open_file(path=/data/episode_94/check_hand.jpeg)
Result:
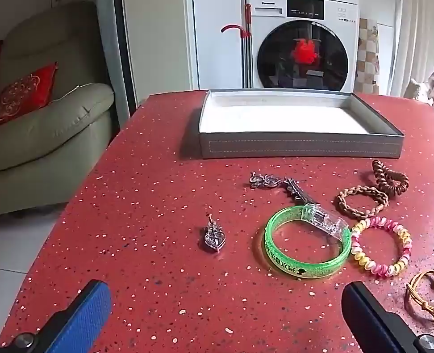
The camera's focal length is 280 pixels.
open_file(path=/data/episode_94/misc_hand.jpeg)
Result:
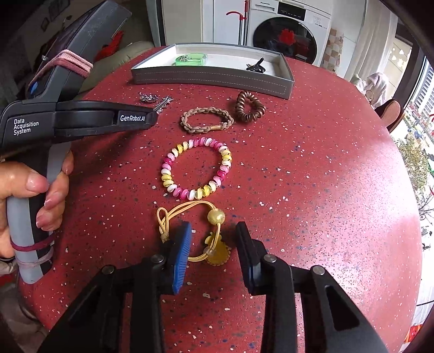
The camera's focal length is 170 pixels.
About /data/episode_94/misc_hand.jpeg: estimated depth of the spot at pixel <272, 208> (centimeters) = 13.9
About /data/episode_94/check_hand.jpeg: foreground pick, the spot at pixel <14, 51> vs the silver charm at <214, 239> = silver charm at <214, 239>
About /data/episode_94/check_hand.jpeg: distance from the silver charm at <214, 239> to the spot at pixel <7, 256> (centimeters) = 121.5
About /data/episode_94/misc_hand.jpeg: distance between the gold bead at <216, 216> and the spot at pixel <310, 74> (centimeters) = 46.6
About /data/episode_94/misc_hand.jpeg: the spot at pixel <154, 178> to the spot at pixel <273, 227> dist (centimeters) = 11.7
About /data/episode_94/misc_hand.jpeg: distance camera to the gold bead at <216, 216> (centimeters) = 12.7
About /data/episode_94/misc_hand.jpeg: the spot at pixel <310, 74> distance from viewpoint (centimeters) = 32.2
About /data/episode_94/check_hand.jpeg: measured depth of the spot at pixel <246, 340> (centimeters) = 15.7
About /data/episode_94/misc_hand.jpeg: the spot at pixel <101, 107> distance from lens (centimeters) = 7.3
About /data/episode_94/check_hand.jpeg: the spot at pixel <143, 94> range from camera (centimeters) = 117.8
